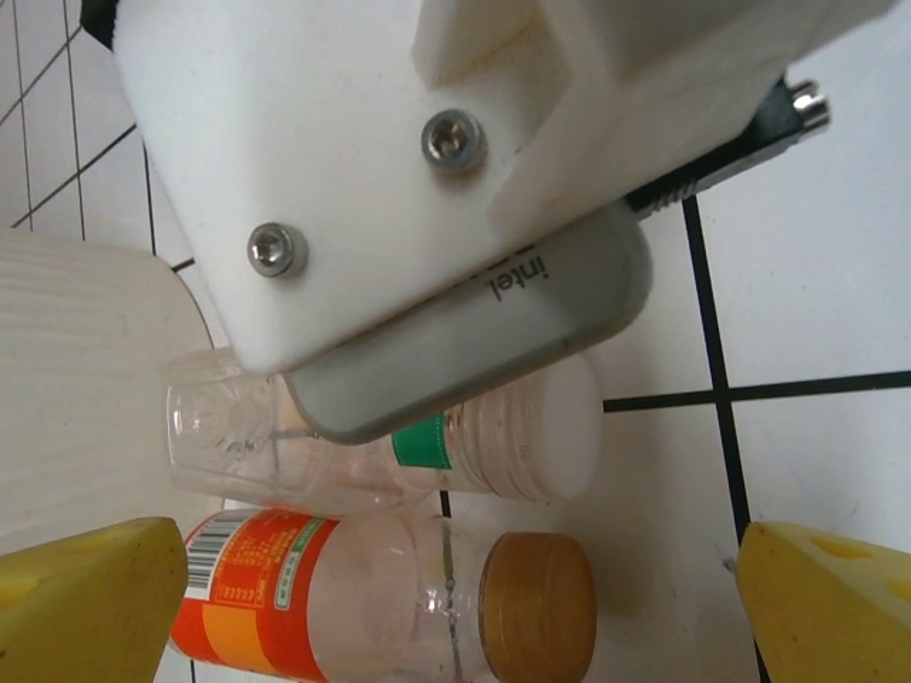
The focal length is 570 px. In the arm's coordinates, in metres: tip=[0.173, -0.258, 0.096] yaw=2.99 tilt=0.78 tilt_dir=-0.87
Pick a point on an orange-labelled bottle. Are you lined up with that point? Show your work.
Orange-labelled bottle: at (356, 598)
Spot straight below the gripper: (639, 467)
Offset right in the image ≈ -0.072 m
Offset up in the image ≈ -0.041 m
Image right, in the arm's axes = (cos(yaw), sin(yaw)) = (cos(2.99), sin(2.99)) = (-0.989, 0.151)
Image up, in the arm's axes = (-sin(yaw), cos(yaw)) = (-0.151, -0.989)
Move = offset right × image right + offset up × image up = -0.072 × (-0.989, 0.151) + (-0.041) × (-0.151, -0.989) = (0.077, 0.030) m
New position = tip + move = (0.173, -0.258) + (0.077, 0.030) = (0.250, -0.228) m
Length of the move = √(0.077² + 0.030²) = 0.083 m
Lined up (within 0.02 m)? 0.083 ≥ 0.02, so no
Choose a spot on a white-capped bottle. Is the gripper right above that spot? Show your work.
White-capped bottle: at (498, 448)
Spot straight below the gripper: (639, 467)
Offset right in the image ≈ -0.020 m
Offset up in the image ≈ 0.009 m
Image right, in the arm's axes = (cos(yaw), sin(yaw)) = (cos(2.99), sin(2.99)) = (-0.989, 0.151)
Image up, in the arm's axes = (-sin(yaw), cos(yaw)) = (-0.151, -0.989)
Move = offset right × image right + offset up × image up = -0.020 × (-0.989, 0.151) + 0.009 × (-0.151, -0.989) = (0.018, -0.012) m
New position = tip + move = (0.173, -0.258) + (0.018, -0.012) = (0.191, -0.270) m
Length of the move = √(0.018² + (-0.012)²) = 0.022 m
Lined up (within 0.02 m)? 0.022 ≥ 0.02, so no
